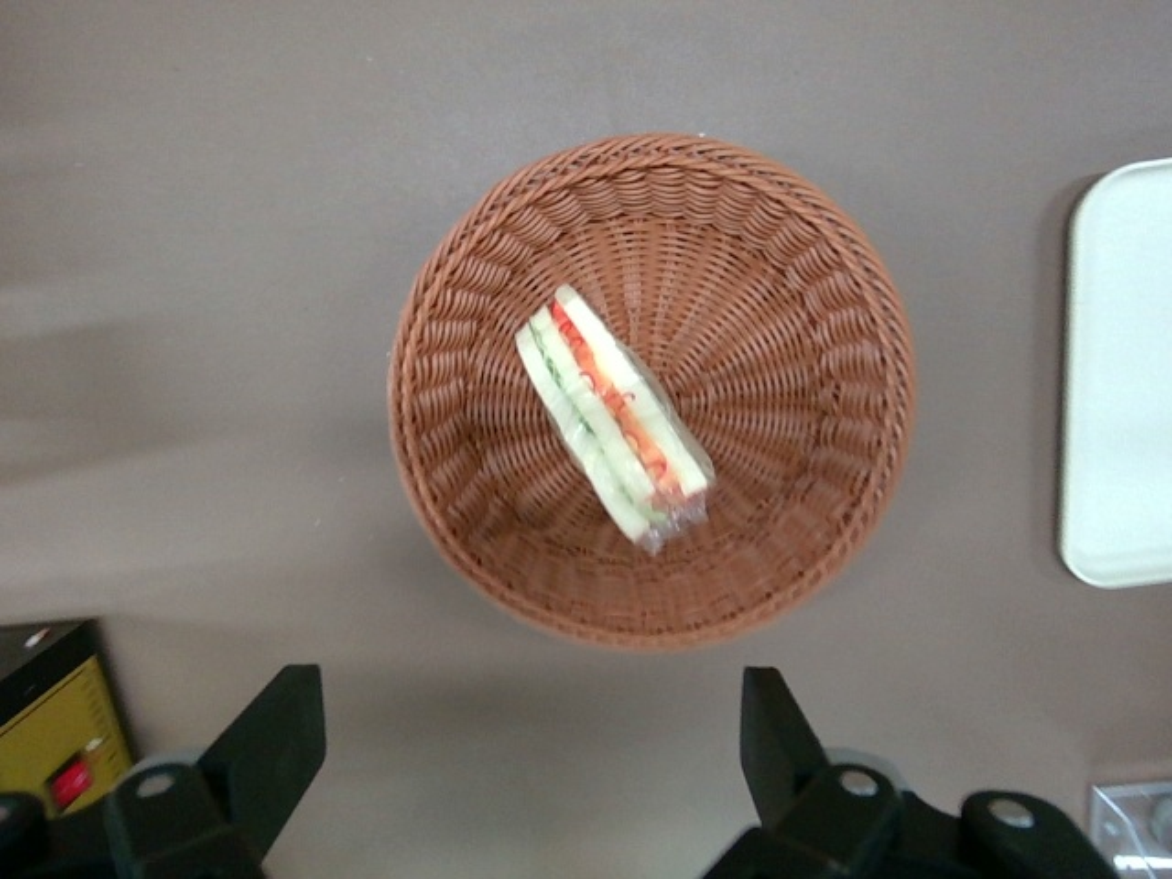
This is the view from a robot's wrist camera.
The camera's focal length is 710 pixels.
Which way must the sandwich @ 610,418 move to reach the tray @ 1121,367, left or right? Right.
The basket @ 458,458 stays put; if you carried the tray @ 1121,367 there, would you move it right or left across the image? Left.
Would the gripper, opening to 4.5 in, be too small for the basket @ 458,458? (yes/no) Yes.
